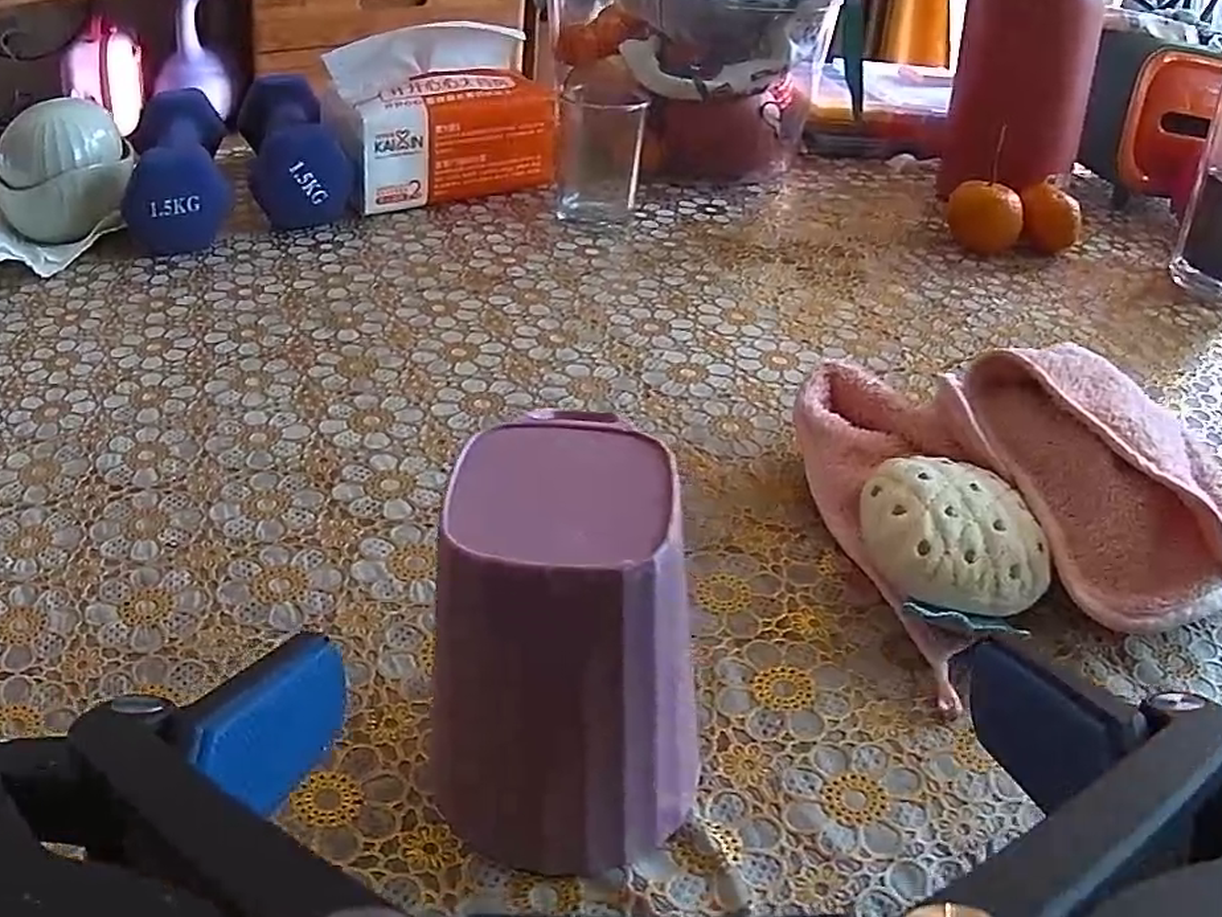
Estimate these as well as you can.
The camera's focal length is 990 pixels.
check: width of the purple ribbed cup < 31mm? -> no
